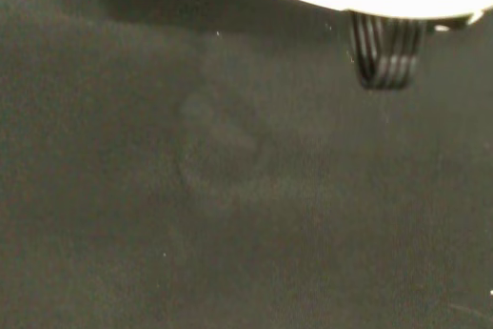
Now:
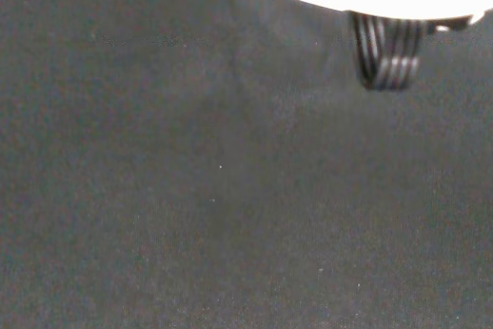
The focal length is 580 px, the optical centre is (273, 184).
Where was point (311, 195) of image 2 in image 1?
[248, 278]
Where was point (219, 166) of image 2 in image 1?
[163, 254]
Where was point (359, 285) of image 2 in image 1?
out of view
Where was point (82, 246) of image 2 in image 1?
out of view
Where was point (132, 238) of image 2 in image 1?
[82, 324]
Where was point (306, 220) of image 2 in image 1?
[244, 302]
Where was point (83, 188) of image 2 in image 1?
[37, 278]
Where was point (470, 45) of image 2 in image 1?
[385, 141]
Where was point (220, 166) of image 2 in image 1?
[164, 254]
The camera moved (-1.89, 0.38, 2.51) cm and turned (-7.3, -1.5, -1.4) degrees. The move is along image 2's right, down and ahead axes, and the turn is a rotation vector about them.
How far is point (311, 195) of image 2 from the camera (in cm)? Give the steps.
In image 1: (248, 278)
Lens distortion: small
With the camera's turn undone = (248, 278) rotated by (7.3, 1.5, 1.4) degrees = (262, 203)
Shift in x = 262 - 311 = -49 px
Pixels from centre = 262 - 273 = -11 px
Depth = (focal length * move right - pixels from centre * move ahead) / shift = (580 * (-1.89) - (-11) * 2.51) / (-49) = (-1096.2 - (-27.61)) / (-49) = -1068.59 / (-49) = 21.8 cm
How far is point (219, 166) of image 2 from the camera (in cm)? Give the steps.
In image 1: (163, 254)
Lens distortion: small
With the camera's turn undone = (163, 254) rotated by (7.3, 1.5, 1.4) degrees = (179, 177)
Shift in x = 179 - 219 = -40 px
Pixels from centre = 179 - 273 = -94 px
Depth = (focal length * move right - pixels from centre * move ahead) / shift = (580 * (-1.89) - (-94) * 2.51) / (-40) = (-1096.2 - (-235.94)) / (-40) = -860.26 / (-40) = 21.5 cm
